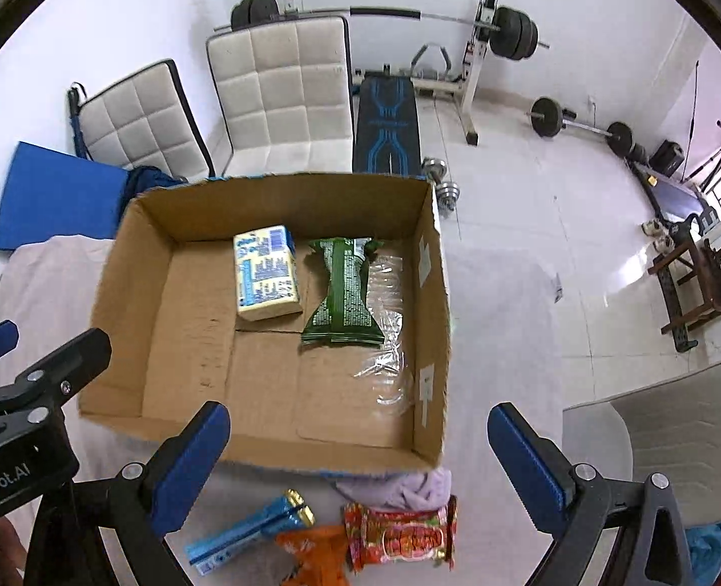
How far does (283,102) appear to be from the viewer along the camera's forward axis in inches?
29.40

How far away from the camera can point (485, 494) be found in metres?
0.250

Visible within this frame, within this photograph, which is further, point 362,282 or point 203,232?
point 203,232

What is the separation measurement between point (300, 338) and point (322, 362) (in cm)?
3.5

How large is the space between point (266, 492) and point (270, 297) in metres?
0.194

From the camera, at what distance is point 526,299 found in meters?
0.338

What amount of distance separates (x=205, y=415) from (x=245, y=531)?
242 millimetres

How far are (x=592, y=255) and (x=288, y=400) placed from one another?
152.0 cm

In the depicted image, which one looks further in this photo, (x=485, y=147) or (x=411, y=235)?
(x=485, y=147)

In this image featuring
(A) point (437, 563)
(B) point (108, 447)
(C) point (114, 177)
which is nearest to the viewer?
(A) point (437, 563)

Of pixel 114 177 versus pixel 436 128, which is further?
pixel 436 128

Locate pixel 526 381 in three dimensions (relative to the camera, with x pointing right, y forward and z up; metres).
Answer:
(0.183, 0.299, -0.094)

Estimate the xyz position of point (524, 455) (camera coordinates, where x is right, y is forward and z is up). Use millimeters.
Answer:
(51, 76, -49)

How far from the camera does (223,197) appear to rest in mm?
287

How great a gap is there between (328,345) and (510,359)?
0.197 meters

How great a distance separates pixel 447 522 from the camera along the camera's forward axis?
0.230 meters

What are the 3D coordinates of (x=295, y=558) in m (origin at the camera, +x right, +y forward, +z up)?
(-0.066, 0.220, -0.262)

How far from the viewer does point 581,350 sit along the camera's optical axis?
1.001m

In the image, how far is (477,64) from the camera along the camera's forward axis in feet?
4.107

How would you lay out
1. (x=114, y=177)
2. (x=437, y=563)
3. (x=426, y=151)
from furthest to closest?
(x=426, y=151), (x=114, y=177), (x=437, y=563)

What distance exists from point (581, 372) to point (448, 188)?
90.6 cm

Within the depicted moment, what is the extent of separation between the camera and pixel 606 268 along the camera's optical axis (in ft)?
3.821

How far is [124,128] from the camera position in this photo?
0.619 metres
